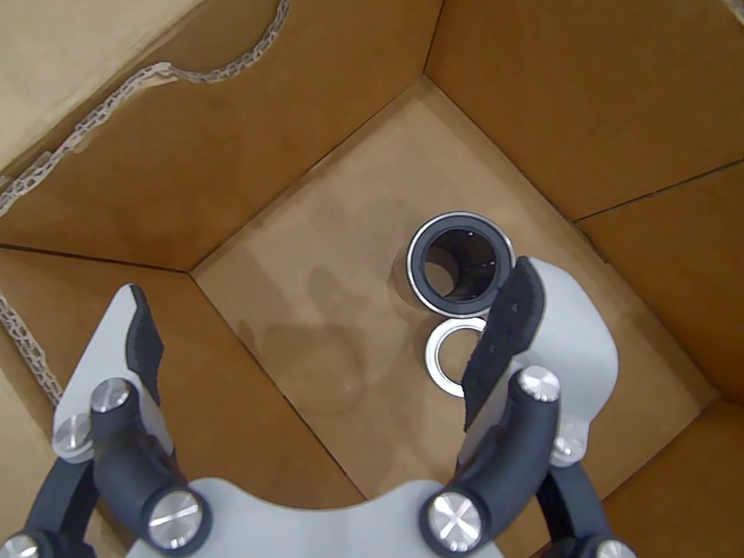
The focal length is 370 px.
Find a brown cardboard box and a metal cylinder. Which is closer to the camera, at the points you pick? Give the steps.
Brown cardboard box: at (217, 94), depth ≈ 13.5 cm
Metal cylinder: at (453, 268), depth ≈ 22.6 cm
Comparison: 13.5 < 22.6
Answer: brown cardboard box
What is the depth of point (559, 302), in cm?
8.1
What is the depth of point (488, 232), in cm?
17.1
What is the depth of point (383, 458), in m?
0.237
